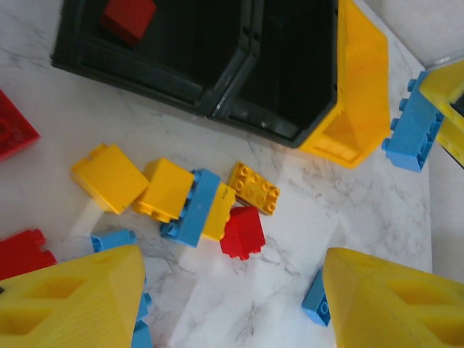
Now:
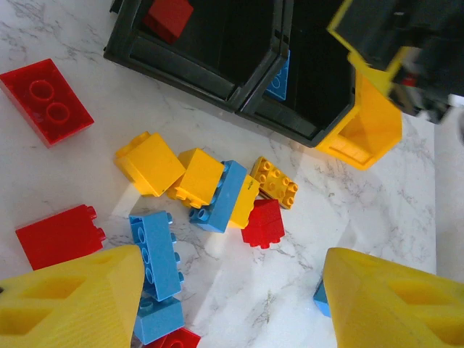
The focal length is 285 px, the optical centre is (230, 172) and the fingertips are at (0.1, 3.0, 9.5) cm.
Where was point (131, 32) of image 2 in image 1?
[76, 35]
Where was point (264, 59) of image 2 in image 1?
[233, 58]
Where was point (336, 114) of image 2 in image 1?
[317, 113]
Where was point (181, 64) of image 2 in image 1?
[140, 68]
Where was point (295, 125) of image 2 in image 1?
[274, 126]
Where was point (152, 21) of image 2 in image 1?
[110, 22]
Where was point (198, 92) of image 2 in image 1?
[161, 97]
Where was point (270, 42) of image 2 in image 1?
[238, 40]
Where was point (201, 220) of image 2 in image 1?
[170, 235]
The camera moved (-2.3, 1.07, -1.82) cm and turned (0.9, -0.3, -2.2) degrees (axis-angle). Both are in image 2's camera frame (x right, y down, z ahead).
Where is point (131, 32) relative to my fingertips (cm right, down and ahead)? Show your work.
Match in image 1: (76, 35)
Lens distortion: small
Corrected for the turn = (76, 35) rotated by (-0.9, 0.3, 2.2) degrees = (84, 35)
Shift in x = 84 - 131 = -47 px
Pixels from centre = 84 - 230 = -146 px
Depth = (focal length × move right - pixels from centre × move ahead) / shift = (285 × (-2.3) - (-146) × (-1.82)) / (-47) = (-655.5 - 265.72) / (-47) = -921.22 / (-47) = 19.6 cm
Right of the camera ≈ -6.9 cm
Down from the camera ≈ -9.8 cm
Offset = (right, down, depth) - fingertips = (-6.9, -9.8, 19.6) - (0.1, 3.0, 9.5) = (-7.0, -12.8, 10.1) cm
If I closed now, would that point be between the fingertips? no
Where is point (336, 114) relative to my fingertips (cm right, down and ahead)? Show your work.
Match in image 1: (317, 113)
Lens distortion: small
Corrected for the turn = (317, 113) rotated by (-0.9, 0.3, 2.2) degrees = (320, 121)
Shift in x = 320 - 336 = -16 px
Pixels from centre = 320 - 230 = 90 px
Depth = (focal length × move right - pixels from centre × move ahead) / shift = (285 × (-2.3) - 90 × (-1.82)) / (-16) = (-655.5 - (-163.8)) / (-16) = -491.7 / (-16) = 30.7 cm
Right of the camera = (x - centre x) × depth / focal length = (336 - 230) × 30.7 / 285 = 11.4 cm
Down from the camera = (y - centre y) × depth / focal length = (114 - 172) × 30.7 / 285 = -6.2 cm
Offset = (right, down, depth) - fingertips = (11.4, -6.2, 30.7) - (0.1, 3.0, 9.5) = (11.3, -9.2, 21.2) cm
If I closed now, would that point be between the fingertips? no
